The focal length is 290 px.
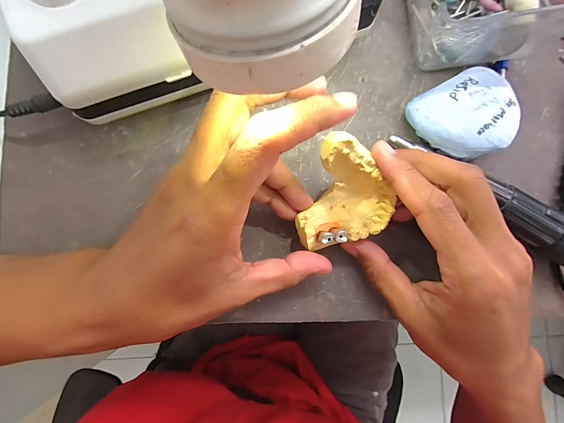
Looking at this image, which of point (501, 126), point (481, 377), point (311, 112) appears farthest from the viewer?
point (501, 126)

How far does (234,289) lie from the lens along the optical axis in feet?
0.493

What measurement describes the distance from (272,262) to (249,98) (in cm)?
8.7

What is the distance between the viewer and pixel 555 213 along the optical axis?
0.183m

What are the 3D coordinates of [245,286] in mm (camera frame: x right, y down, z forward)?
(-19, 40, 154)

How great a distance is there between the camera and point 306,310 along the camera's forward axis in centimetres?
19.8

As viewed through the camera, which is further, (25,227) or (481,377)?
(25,227)

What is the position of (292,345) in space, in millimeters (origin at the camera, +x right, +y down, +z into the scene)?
(16, 195, 422)

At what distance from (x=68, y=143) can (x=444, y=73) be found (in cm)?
27.2

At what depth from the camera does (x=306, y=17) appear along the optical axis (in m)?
0.076

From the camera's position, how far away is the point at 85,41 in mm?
140

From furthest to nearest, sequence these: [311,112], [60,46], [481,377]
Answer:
[481,377] > [60,46] > [311,112]

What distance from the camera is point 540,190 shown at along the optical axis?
0.713 feet

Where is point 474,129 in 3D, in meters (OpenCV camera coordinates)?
(0.124, -0.053, 0.185)

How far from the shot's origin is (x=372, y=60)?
21.4 centimetres

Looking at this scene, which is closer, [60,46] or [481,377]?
[60,46]

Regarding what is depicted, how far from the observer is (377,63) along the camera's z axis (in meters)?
0.215

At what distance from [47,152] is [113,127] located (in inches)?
1.79

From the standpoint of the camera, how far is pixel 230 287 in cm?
14.8

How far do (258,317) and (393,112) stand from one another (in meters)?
0.175

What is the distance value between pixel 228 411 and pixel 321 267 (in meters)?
0.199

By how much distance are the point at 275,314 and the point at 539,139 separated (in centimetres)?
24.0
